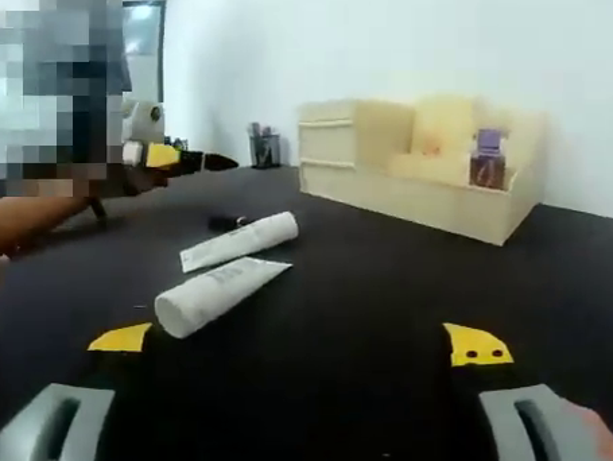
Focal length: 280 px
Q1. So how far away from us is the spot at pixel column 152, row 15 in this picture (inches)? Answer in JSON.
A1. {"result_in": 71.3}

Q2. Report the depth value at the spot at pixel column 181, row 290. In inches, please. Answer in JSON.
A2. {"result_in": 5.9}

Q3. At what distance from the camera does the spot at pixel column 387, row 302 appear (inches)? Answer in JSON.
A3. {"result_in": 7.0}

Q4. Find how much deeper the spot at pixel column 228, row 117 is than the spot at pixel column 297, row 329 in this image. In inches, please. Answer in JSON.
A4. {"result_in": 39.0}

Q5. please estimate depth for the spot at pixel column 86, row 283
In inches, please. Answer in JSON.
A5. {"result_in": 7.7}

Q6. If I drew a straight line from the spot at pixel column 387, row 302 to the spot at pixel column 462, row 263, how long would it be (inches)? Answer in JSON.
A6. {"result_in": 3.5}

Q7. From the camera, how far is the spot at pixel column 462, row 263 (inches)? Answer in JSON.
A7. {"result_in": 8.4}

